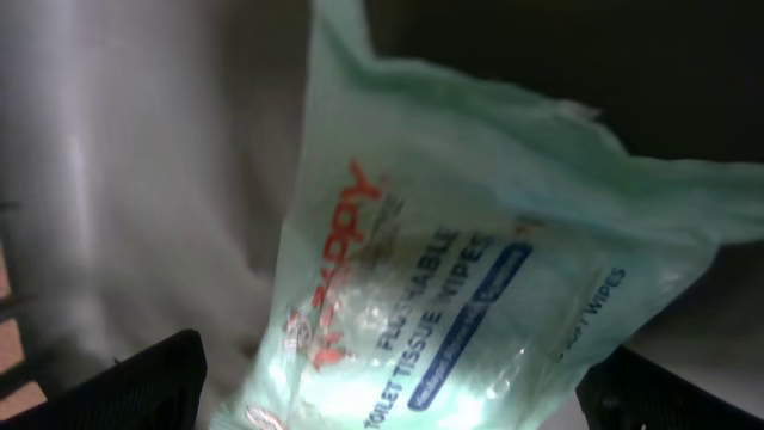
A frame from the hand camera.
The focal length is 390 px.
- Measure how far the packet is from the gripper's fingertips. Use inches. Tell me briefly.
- Measured from the fingertips, the packet is 1.6in away.
